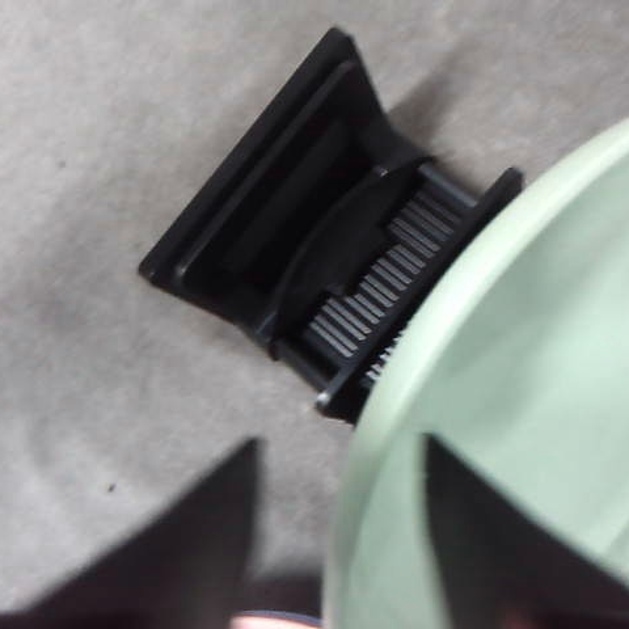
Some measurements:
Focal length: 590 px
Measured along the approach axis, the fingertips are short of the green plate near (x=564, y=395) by 3.4 centimeters.
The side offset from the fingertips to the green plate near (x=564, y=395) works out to 5.9 centimeters to the right.
